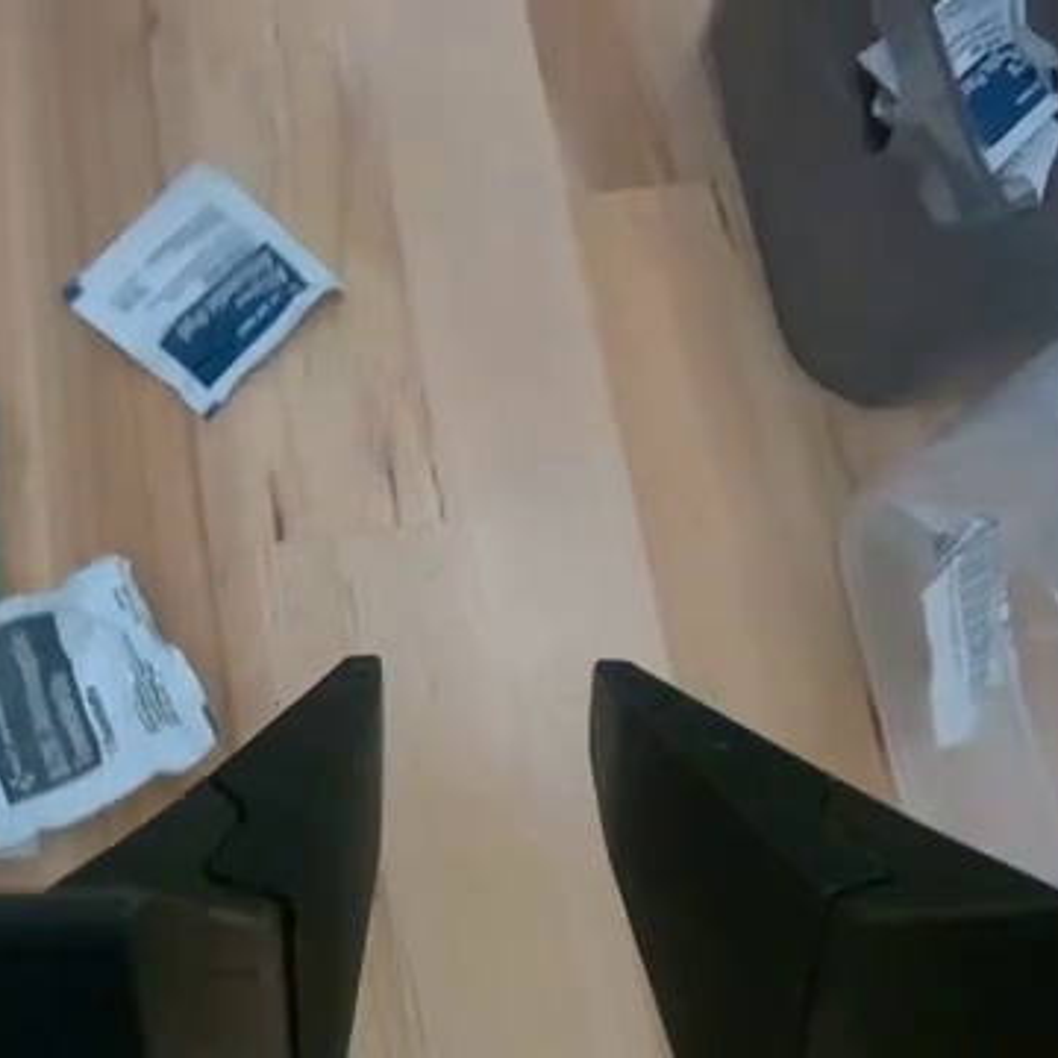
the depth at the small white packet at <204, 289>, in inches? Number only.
8.7
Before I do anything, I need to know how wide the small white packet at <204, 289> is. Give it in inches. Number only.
1.9
